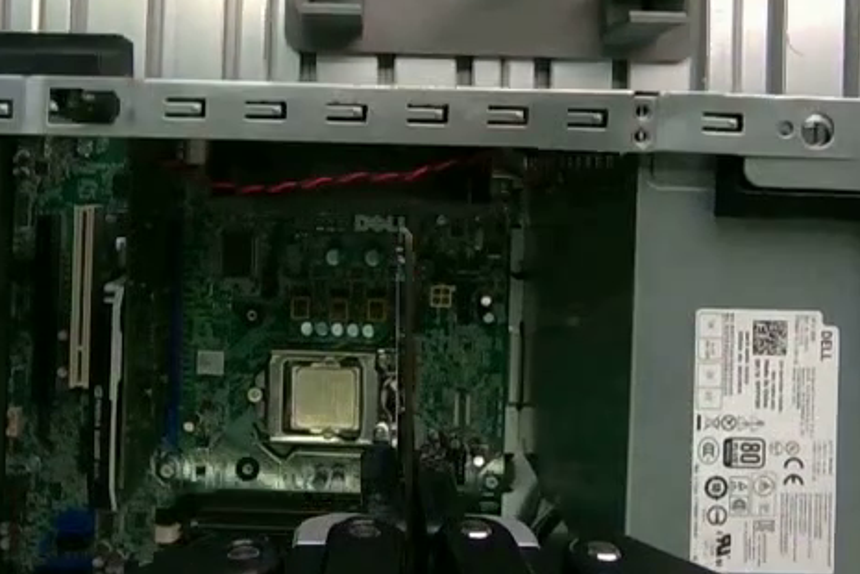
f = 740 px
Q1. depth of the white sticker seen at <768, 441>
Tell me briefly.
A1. From the viewpoint of this photo, the white sticker seen at <768, 441> is 213 mm away.

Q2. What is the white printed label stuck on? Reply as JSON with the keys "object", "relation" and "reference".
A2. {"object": "white printed label", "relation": "on", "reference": "grey box on the right"}

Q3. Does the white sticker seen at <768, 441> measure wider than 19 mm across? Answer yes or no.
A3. yes

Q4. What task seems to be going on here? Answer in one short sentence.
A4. A gripper seems to be working inside an open desktop computer, perhaps to assemble or take apart its components.

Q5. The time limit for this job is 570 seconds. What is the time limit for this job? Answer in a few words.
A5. 570 seconds

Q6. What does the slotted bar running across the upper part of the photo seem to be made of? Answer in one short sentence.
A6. The slotted bar seems to be made of metal.

